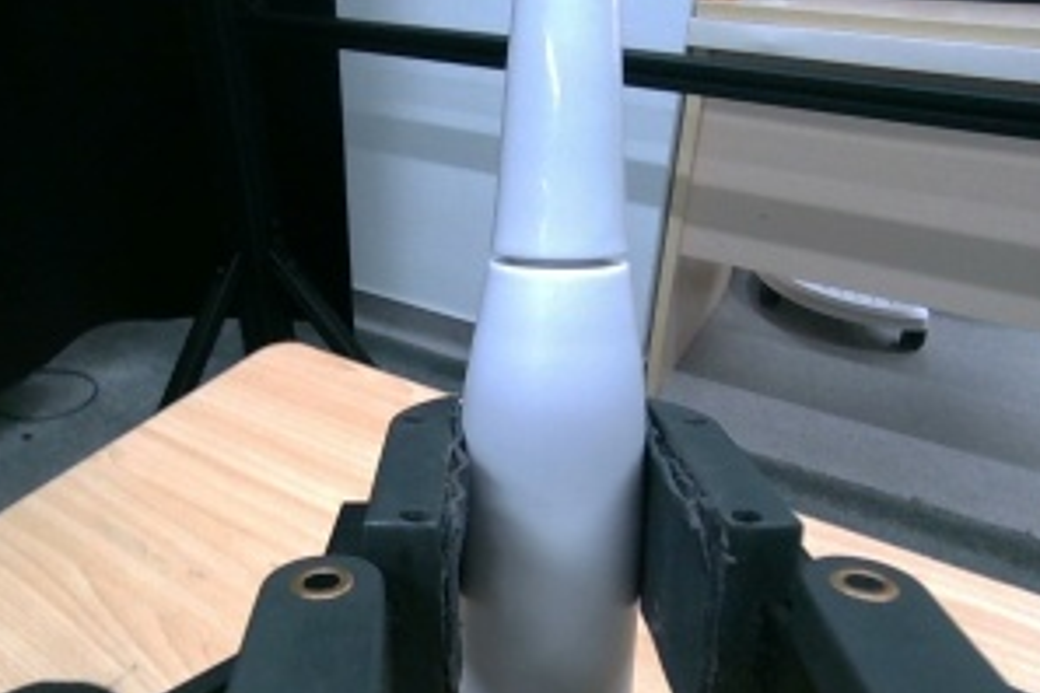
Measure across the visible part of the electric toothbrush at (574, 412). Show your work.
True size ≈ 2.2 cm
Endpoints: (463, 411), (645, 414)
Apparent size = √((645 − 463)² + (414 − 411)²) = 182 px
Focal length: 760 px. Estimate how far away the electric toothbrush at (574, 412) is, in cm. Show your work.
Distance = focal length × true size / apparent size = 760 × 2.2 / 182 = 9.2 cm
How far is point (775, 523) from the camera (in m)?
0.073
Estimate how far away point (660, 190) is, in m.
1.345
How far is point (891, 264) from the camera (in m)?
1.231
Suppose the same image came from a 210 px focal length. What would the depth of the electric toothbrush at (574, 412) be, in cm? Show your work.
Distance = focal length × true size / apparent size = 210 × 2.2 / 182 = 2.5 cm
